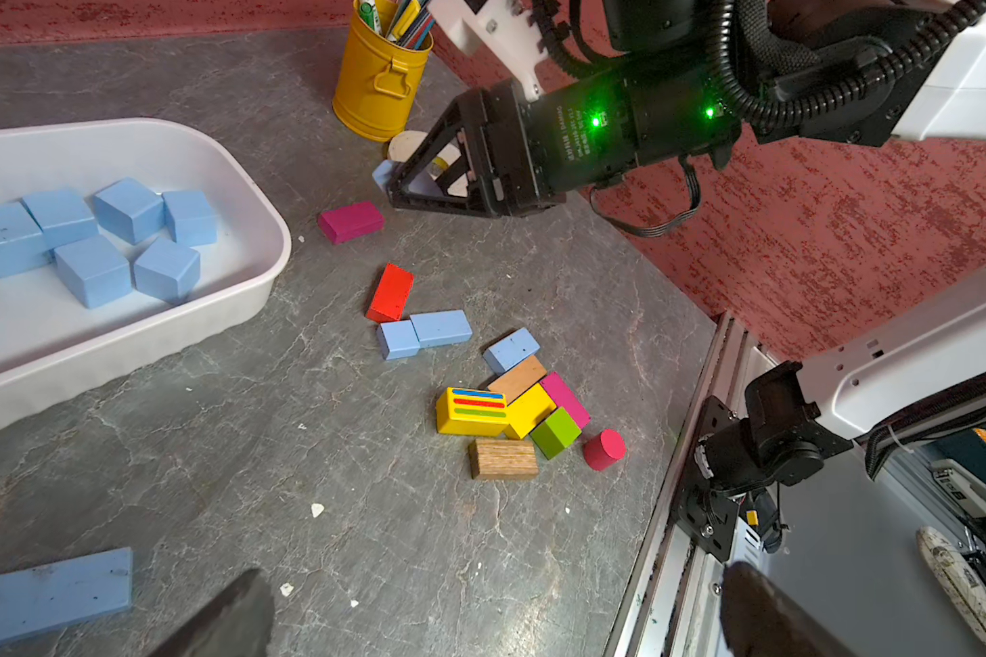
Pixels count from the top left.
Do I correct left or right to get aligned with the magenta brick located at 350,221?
Left.
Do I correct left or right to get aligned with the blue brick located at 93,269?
Left.
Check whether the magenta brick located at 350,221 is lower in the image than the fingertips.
No.
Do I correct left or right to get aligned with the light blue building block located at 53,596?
Left.
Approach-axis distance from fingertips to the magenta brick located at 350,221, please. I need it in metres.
Approximately 0.395 m.
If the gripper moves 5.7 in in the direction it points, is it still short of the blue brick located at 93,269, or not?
Yes.
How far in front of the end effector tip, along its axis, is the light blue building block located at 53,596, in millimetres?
Approximately 87 mm.
